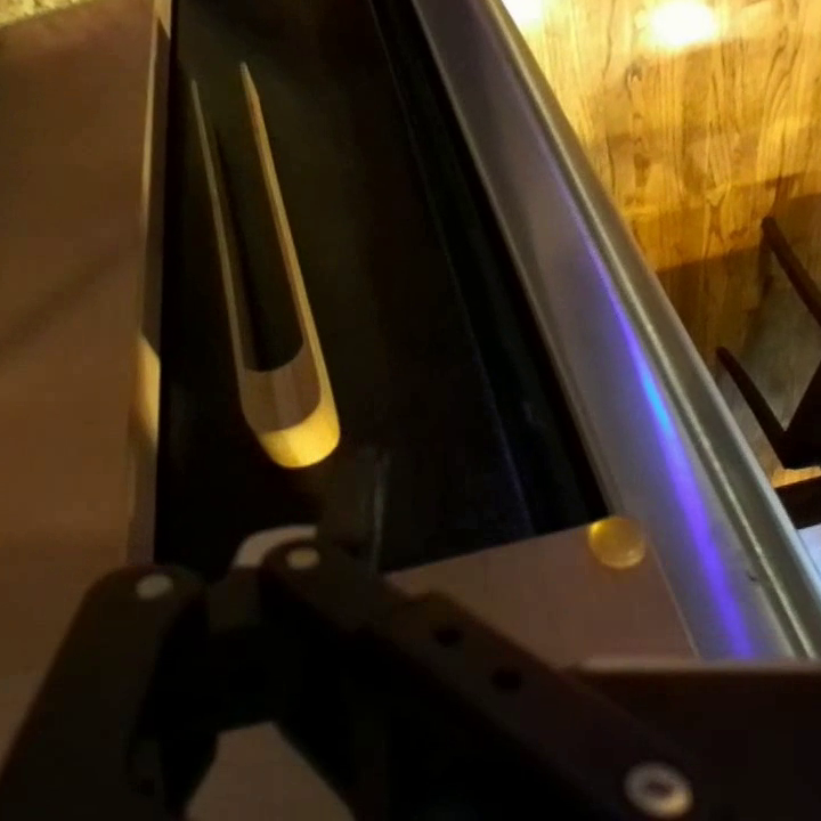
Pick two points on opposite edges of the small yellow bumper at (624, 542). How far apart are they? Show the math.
Physical span ≈ 1.2 cm
Edges: (587, 542), (645, 542)
Span in pixels = 645 - 587 = 58 px
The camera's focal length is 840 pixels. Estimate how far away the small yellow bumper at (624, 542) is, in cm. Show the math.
Distance from the camera = focal length · physical span / span in pixels = 840 · 1.2 / 58 = 17.4 cm
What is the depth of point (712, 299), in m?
2.378
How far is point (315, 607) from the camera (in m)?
0.104
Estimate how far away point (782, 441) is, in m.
2.375
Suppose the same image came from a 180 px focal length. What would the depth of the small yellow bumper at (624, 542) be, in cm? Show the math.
Distance from the camera = focal length · physical span / span in pixels = 180 · 1.2 / 58 = 3.7 cm
